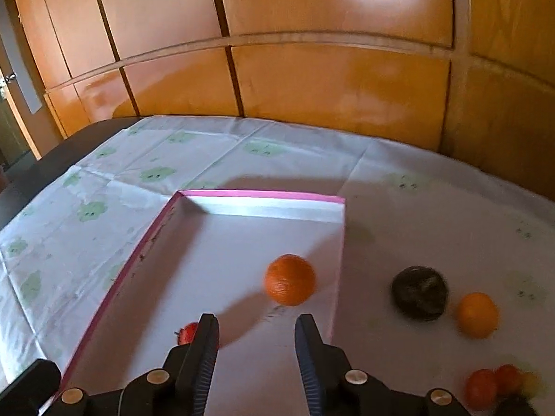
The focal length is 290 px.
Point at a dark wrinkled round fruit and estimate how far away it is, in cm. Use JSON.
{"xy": [418, 289], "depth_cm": 19.5}
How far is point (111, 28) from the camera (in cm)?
51.1
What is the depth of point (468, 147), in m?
0.321
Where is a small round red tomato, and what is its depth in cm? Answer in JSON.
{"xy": [480, 390], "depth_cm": 13.6}
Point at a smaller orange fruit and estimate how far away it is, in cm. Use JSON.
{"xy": [475, 312], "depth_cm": 17.1}
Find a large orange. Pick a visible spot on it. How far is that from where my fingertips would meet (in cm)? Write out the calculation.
Where the fingertips would meet: pixel (259, 324), depth ~ 12.9 cm
Large orange: pixel (289, 276), depth ~ 20.6 cm
Forward = object depth - fingertip depth = 20.6 - 12.9 = 7.7 cm
Right of the fingertips ~ 2.3 cm
Down from the fingertips ~ -1.4 cm
Distance = sqrt(forward**2 + right**2 + down**2) = sqrt(7.7**2 + 2.3**2 + (-1.4)**2) = 8.2 cm
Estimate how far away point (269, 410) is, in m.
0.172
